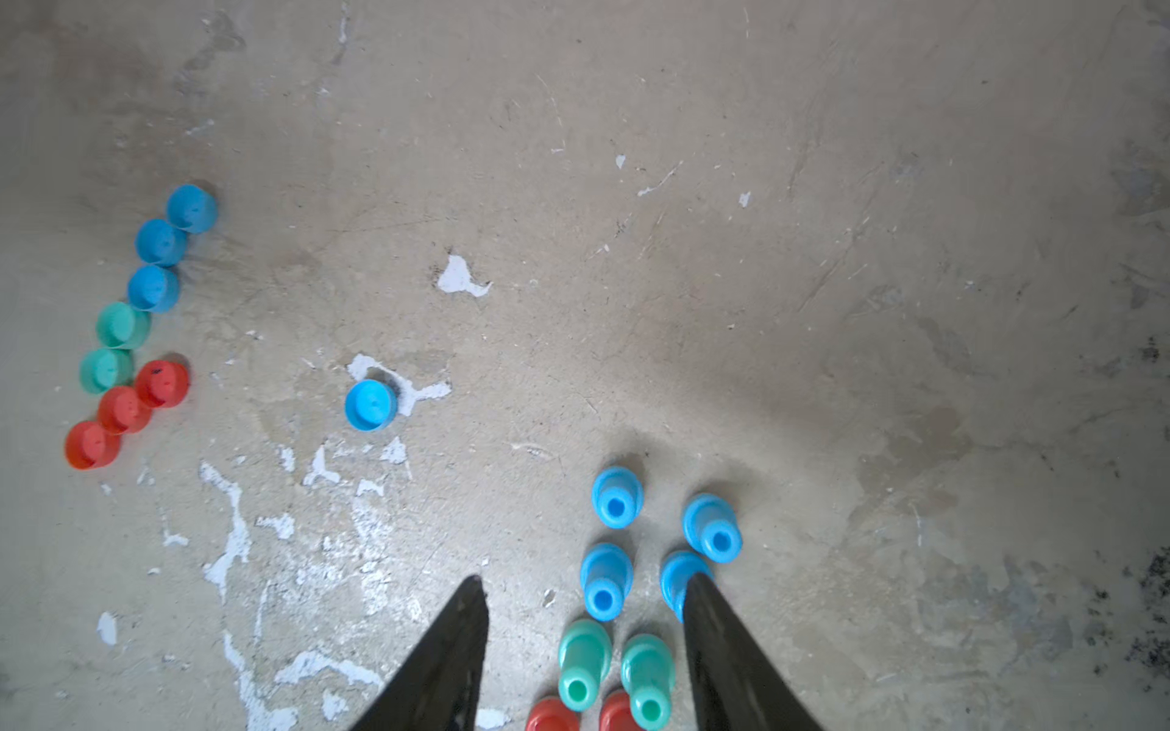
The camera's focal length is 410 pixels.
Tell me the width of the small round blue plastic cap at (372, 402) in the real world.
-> 2.8 centimeters
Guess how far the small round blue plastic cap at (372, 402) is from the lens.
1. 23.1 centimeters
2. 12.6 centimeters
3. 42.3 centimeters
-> 1. 23.1 centimeters
